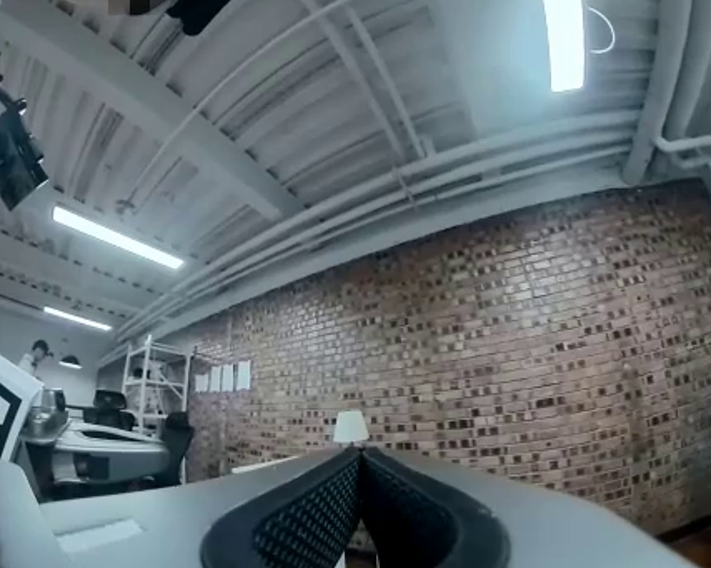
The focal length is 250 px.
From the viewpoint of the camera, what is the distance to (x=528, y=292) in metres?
1.378

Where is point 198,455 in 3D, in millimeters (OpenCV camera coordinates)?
(-1872, 1929, 2231)

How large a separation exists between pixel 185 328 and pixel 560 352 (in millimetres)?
4335

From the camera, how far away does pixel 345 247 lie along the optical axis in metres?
2.251

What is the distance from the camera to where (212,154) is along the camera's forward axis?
1540 millimetres

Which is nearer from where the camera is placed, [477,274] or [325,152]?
[477,274]

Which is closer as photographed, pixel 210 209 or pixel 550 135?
pixel 550 135

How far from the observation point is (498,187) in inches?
68.93

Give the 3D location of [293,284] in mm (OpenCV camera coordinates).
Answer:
(-604, -8, 2435)

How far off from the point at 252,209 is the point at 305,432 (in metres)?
2.064

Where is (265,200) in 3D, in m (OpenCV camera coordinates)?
(-0.709, -0.672, 1.931)

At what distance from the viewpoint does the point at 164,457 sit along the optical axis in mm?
158

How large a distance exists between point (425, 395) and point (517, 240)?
121.5 cm

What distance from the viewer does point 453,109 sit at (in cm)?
155.9

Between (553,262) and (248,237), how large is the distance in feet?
9.168

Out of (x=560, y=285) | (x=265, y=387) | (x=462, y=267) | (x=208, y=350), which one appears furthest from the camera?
(x=208, y=350)

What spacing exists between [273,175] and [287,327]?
4.381ft

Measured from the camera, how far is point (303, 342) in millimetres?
2078

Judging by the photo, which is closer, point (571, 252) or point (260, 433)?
point (571, 252)

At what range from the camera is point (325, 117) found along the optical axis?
1.630m

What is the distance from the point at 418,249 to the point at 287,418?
174.9 centimetres

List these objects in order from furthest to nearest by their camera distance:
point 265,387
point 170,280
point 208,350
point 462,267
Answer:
1. point 170,280
2. point 208,350
3. point 265,387
4. point 462,267

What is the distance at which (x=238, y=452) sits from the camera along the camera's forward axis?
1.964 metres
